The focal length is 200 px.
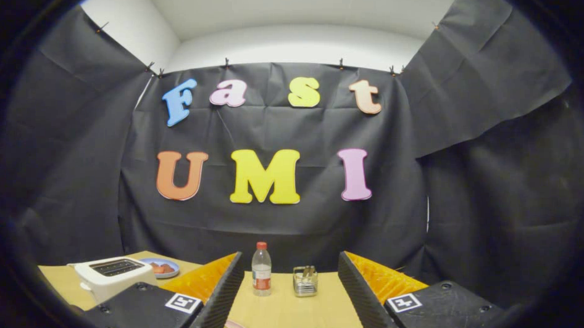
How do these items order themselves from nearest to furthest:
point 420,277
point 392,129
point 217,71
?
point 420,277 < point 392,129 < point 217,71

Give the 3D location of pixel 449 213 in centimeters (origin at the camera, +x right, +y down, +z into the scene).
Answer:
(73.8, 26.8, 68.8)

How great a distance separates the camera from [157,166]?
38.97 inches

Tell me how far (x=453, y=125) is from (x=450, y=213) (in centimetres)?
47.5

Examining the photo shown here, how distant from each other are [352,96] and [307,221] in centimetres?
89.5

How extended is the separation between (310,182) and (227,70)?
1057 millimetres

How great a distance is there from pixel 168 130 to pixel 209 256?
2.921 ft

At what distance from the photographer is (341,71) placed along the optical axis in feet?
4.026

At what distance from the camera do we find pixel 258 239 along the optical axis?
91.9 cm

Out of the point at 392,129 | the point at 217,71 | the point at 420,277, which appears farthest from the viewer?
the point at 217,71

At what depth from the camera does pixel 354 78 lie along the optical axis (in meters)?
1.203

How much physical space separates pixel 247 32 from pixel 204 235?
2091 millimetres

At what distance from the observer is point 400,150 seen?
1013 millimetres

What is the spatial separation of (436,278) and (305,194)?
0.889 meters

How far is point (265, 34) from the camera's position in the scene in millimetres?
1525

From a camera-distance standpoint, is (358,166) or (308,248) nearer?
(308,248)

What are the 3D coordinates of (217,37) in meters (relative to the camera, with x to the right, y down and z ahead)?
(-0.811, -1.556, 1.585)

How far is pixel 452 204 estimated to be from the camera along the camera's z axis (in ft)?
2.226

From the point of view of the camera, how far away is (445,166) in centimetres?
76.5

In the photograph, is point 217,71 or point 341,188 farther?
point 217,71

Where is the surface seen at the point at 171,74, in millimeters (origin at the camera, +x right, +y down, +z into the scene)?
(-929, -790, 1164)

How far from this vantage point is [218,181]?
3.290 ft

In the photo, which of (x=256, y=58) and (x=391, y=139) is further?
(x=256, y=58)
